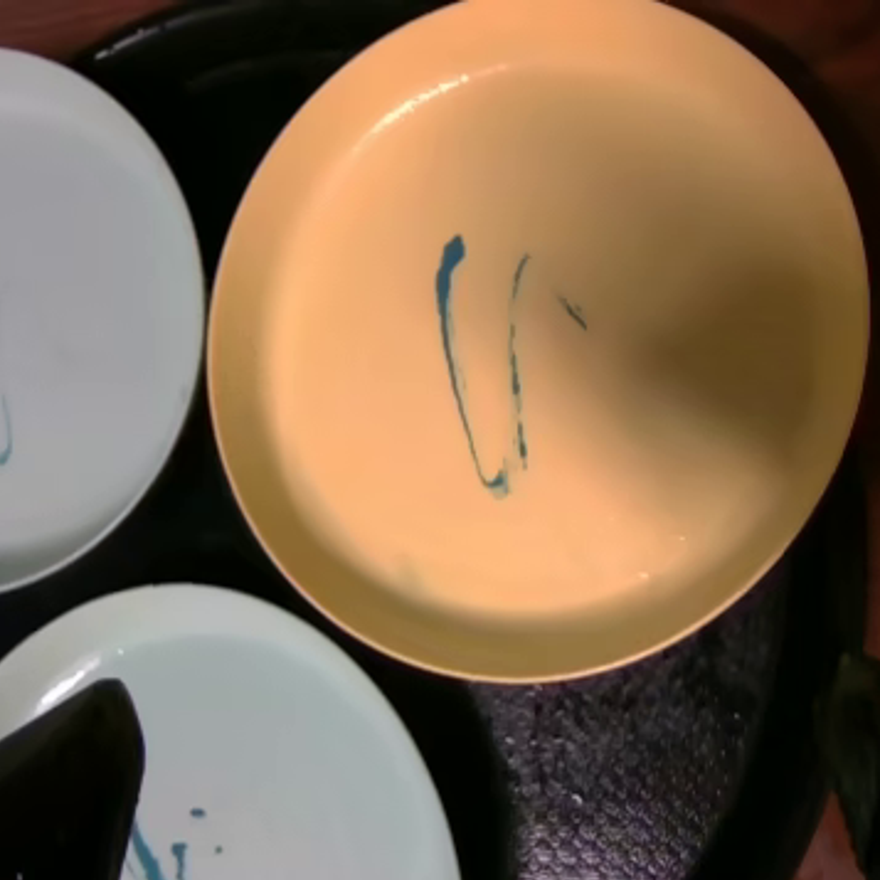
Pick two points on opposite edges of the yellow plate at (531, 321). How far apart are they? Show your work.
True size ≈ 17.9 cm
Opposite edges: (213, 341), (866, 341)
Apparent size = 866 - 213 = 653 px
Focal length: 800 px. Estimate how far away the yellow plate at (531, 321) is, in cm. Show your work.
Depth = focal length × true size / apparent size = 800 × 17.9 / 653 = 21.9 cm
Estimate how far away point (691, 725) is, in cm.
21.6
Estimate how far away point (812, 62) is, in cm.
23.3
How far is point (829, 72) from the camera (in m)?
0.231
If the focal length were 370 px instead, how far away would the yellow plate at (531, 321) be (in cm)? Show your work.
Depth = focal length × true size / apparent size = 370 × 17.9 / 653 = 10.1 cm
